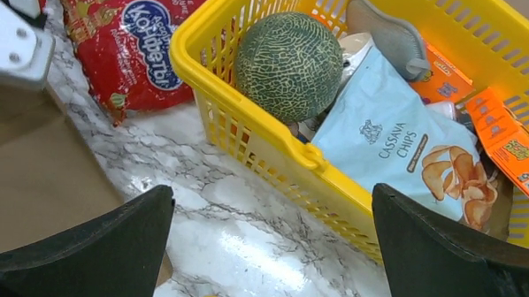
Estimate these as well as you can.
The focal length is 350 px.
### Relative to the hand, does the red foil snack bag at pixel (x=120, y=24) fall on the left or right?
Left.

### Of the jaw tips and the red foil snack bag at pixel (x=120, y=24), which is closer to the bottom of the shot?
The jaw tips.

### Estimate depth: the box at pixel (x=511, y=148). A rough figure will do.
15 inches.

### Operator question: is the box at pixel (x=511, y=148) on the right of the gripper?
Yes.

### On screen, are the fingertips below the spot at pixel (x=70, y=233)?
No.

